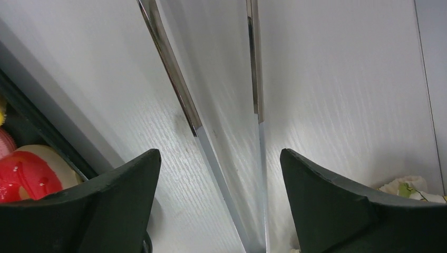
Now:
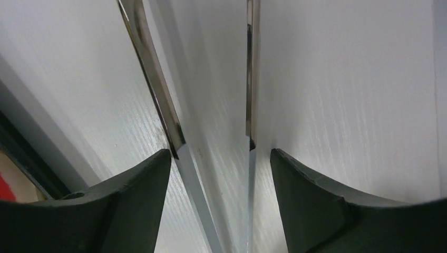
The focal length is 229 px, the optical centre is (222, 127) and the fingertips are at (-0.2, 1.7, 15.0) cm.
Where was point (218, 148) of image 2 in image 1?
[230, 128]
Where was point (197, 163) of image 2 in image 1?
[213, 143]
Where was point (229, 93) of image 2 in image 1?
[235, 78]
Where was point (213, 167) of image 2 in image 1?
[227, 146]
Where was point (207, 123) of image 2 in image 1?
[219, 104]
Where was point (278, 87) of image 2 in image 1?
[278, 70]
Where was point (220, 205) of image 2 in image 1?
[237, 181]
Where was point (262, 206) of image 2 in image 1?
[275, 183]
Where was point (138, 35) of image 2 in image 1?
[153, 33]
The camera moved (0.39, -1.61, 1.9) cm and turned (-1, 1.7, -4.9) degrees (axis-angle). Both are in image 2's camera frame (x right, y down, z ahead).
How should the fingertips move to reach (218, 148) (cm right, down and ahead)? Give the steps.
Same point in image 1: (230, 128)
Lens distortion: small
Corrected for the turn = (230, 128) rotated by (1, -1.7, 4.9) degrees = (223, 124)
Disparity in y = 124 - 148 = -24 px
Pixels from centre = 124 - 127 = -3 px
Depth = (focal length * move down - pixels from centre * move ahead) / disparity = (229 * (-1.61) - (-3) * 1.9) / (-24) = (-368.69 - (-5.7)) / (-24) = -362.99 / (-24) = 15.1 cm
Right of the camera = (x - centre x) * depth / focal length = (218 - 222) * 15.1 / 229 = -0.3 cm
Down from the camera = (y - centre y) * depth / focal length = (148 - 127) * 15.1 / 229 = 1.4 cm
Offset = (right, down, depth) - fingertips = (-0.3, 1.4, 15.1) - (-0.2, 1.7, 15.0) = (-0.1, -0.3, 0.1) cm
Between the fingers? yes
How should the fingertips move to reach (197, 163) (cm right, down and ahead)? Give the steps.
Same point in image 1: (213, 143)
Lens distortion: small
Corrected for the turn = (213, 143) rotated by (1, -1.7, 4.9) degrees = (205, 138)
Disparity in y = 138 - 163 = -25 px
Pixels from centre = 138 - 127 = 11 px
Depth = (focal length * move down - pixels from centre * move ahead) / disparity = (229 * (-1.61) - 11 * 1.9) / (-25) = (-368.69 - 20.9) / (-25) = -389.59 / (-25) = 15.6 cm
Right of the camera = (x - centre x) * depth / focal length = (197 - 222) * 15.6 / 229 = -1.7 cm
Down from the camera = (y - centre y) * depth / focal length = (163 - 127) * 15.6 / 229 = 2.5 cm
Offset = (right, down, depth) - fingertips = (-1.7, 2.5, 15.6) - (-0.2, 1.7, 15.0) = (-1.5, 0.8, 0.6) cm
Between the fingers? yes
